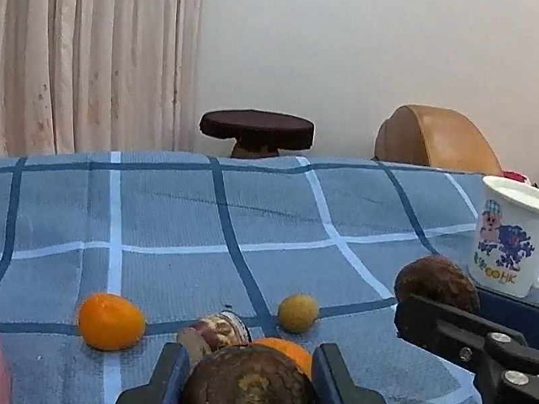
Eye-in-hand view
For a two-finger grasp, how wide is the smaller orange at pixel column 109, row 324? 41mm
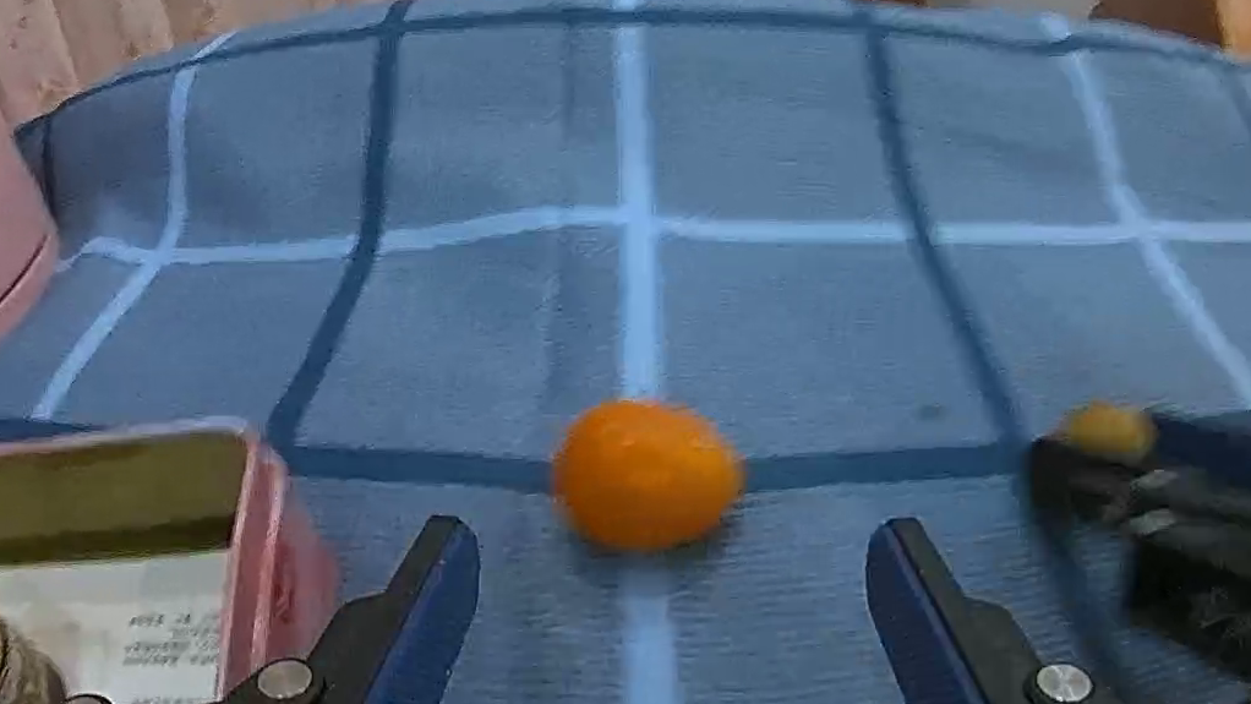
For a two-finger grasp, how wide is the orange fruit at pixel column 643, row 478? 40mm
